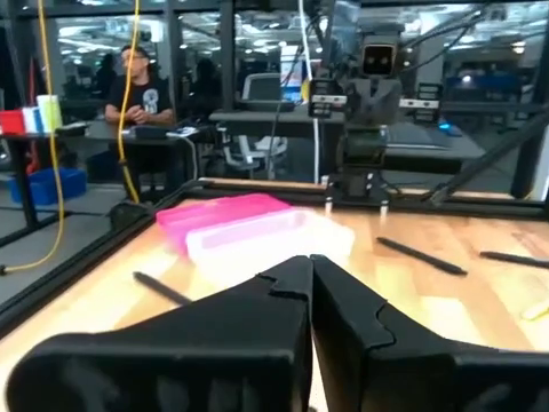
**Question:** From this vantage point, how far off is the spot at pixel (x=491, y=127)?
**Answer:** 3.18 meters

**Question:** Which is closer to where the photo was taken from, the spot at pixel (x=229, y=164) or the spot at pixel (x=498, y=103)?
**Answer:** the spot at pixel (x=229, y=164)

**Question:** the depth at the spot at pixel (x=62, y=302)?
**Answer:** 0.41 meters

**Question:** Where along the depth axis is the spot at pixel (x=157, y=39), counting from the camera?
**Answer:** 3.25 meters

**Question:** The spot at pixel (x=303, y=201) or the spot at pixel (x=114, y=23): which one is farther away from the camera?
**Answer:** the spot at pixel (x=114, y=23)

